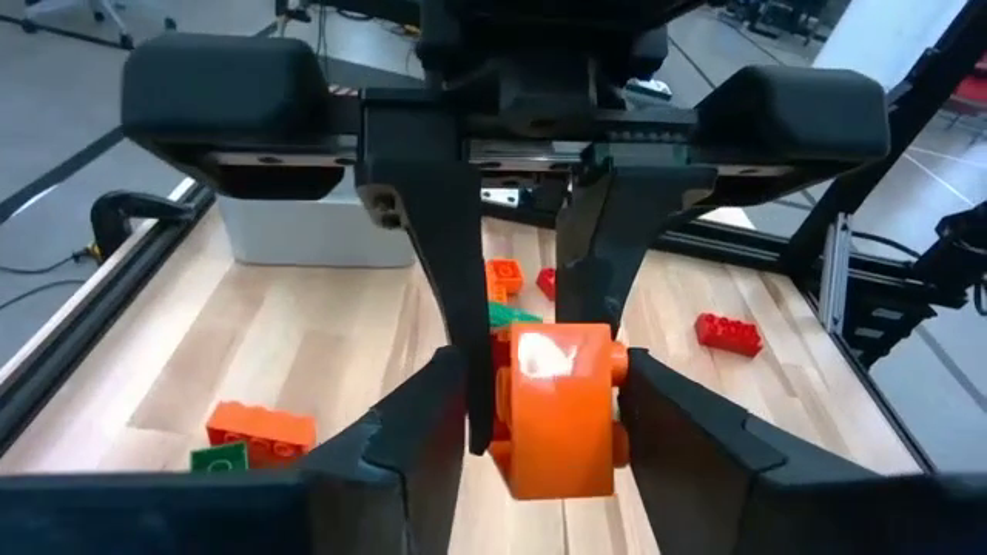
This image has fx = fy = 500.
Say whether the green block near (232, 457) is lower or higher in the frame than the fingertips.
lower

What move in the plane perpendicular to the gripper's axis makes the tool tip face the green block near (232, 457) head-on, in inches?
left: 7.0 in, down: 6.1 in

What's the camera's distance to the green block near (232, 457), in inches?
12.3 in

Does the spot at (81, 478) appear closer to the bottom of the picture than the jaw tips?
yes

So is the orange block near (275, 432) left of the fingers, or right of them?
left

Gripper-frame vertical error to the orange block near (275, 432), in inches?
down: 5.7 in

